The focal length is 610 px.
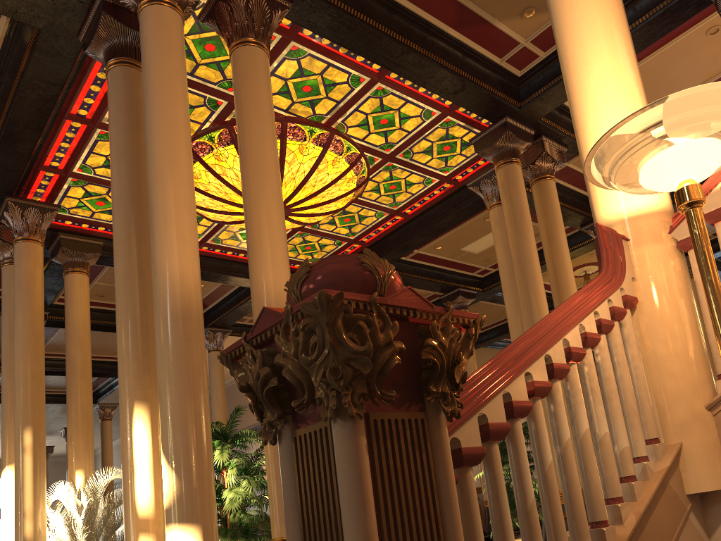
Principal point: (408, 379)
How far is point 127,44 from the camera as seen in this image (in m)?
5.68

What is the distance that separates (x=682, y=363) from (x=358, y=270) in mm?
1727

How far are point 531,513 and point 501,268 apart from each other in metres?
7.86

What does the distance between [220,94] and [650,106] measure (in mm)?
6888

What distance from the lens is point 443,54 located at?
7.09 metres

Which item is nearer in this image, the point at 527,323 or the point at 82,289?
the point at 527,323

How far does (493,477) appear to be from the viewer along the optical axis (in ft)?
5.79

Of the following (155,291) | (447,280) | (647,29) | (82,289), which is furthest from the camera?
(447,280)

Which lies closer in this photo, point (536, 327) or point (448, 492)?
point (448, 492)

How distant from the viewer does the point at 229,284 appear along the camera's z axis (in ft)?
40.3

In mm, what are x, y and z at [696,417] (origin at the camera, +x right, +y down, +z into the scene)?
(1189, 155, 2522)

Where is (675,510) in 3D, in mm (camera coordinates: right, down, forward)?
(1053, 512, 2399)

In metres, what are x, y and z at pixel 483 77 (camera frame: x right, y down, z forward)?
(0.87, -3.74, 7.58)

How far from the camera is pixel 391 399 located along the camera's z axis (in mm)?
1323

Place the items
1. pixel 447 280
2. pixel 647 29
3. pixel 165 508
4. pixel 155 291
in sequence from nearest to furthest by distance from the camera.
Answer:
pixel 165 508 → pixel 155 291 → pixel 647 29 → pixel 447 280

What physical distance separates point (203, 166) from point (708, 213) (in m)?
7.35

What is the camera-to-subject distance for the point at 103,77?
6.86m

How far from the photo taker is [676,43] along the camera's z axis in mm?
7742

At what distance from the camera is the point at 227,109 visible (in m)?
7.63

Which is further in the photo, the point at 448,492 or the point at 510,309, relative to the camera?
the point at 510,309

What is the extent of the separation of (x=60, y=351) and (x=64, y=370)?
2.59ft

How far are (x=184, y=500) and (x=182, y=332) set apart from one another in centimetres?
121

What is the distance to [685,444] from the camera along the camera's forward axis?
2514 millimetres
